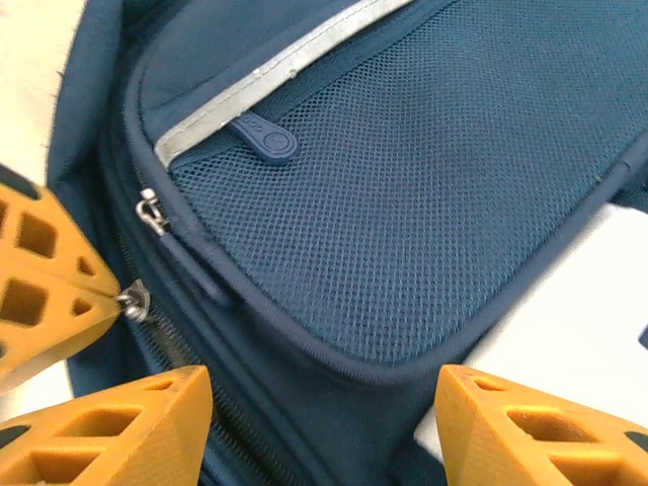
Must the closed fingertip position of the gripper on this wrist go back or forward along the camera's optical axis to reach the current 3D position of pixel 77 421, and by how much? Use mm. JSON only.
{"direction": "back", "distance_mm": 25}

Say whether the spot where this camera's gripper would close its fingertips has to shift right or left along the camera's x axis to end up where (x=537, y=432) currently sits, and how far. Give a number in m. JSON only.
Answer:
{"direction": "right", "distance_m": 0.039}

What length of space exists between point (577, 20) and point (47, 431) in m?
0.235

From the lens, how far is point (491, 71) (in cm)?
16.5

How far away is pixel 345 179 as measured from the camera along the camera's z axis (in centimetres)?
13.3

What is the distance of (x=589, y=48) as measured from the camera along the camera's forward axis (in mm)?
170

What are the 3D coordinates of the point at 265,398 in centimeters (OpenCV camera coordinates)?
(-1.6, 4.6, 11.6)

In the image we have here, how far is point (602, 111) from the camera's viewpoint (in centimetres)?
15.3

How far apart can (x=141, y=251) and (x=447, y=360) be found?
0.328 feet

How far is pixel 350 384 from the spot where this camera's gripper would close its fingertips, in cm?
2.6

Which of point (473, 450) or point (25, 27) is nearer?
point (473, 450)

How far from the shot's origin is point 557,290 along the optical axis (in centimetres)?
12.9

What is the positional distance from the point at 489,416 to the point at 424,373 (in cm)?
3.9

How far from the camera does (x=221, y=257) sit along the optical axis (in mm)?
114

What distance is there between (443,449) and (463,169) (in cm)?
9.0

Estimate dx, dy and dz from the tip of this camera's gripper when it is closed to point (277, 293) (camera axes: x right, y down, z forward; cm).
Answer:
(-1.3, -1.9, 1.8)

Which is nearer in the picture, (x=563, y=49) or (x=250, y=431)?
(x=250, y=431)

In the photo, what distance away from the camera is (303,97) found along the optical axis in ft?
0.478

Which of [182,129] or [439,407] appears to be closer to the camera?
[439,407]

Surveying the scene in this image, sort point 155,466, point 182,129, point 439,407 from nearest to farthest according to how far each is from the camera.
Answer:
point 155,466 < point 439,407 < point 182,129

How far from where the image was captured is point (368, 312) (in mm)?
112

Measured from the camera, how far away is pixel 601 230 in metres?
0.137

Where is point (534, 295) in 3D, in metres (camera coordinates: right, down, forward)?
(0.069, 0.018, 0.128)

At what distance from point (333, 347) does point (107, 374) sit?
74 mm

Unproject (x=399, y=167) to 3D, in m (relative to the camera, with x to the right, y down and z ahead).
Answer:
(0.027, -0.025, 0.138)

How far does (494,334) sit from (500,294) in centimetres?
1.4

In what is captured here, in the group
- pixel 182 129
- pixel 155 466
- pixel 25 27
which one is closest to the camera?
pixel 155 466
